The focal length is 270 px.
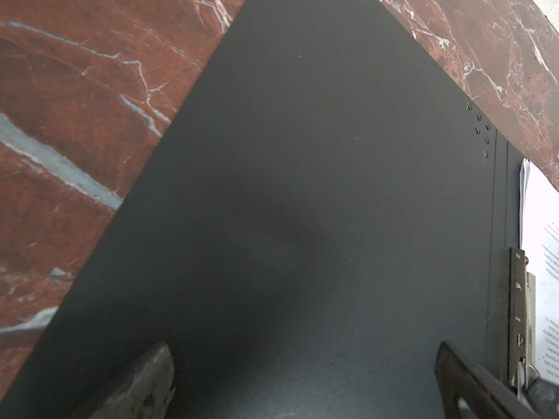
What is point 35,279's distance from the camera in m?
0.09

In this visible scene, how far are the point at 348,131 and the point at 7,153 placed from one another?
0.15 m

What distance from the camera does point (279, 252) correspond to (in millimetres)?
127

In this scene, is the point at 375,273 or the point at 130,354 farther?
the point at 375,273

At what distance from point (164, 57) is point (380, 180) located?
12.8 cm

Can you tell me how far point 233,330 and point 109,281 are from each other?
4.8 centimetres

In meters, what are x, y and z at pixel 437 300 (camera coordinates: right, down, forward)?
(0.101, 0.054, 0.165)

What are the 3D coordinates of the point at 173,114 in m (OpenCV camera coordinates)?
(-0.045, -0.038, 0.119)

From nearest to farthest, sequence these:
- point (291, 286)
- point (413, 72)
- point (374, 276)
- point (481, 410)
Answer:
point (481, 410) → point (291, 286) → point (374, 276) → point (413, 72)

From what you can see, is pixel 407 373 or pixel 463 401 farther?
pixel 407 373

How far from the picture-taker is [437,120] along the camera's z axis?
202 mm

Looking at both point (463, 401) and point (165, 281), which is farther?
point (165, 281)

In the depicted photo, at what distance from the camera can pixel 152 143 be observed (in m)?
0.11

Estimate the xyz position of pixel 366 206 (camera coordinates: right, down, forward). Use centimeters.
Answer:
(5.2, -0.2, 15.4)

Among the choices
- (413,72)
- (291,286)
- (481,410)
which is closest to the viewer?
(481,410)

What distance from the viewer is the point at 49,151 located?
100mm

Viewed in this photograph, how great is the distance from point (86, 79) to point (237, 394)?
128 millimetres

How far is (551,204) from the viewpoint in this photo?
0.850 ft

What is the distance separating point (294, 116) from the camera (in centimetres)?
14.4

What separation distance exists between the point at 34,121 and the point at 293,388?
0.450 feet

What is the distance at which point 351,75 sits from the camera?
0.556ft

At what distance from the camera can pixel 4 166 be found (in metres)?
0.10

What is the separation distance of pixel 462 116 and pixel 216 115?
0.21 metres
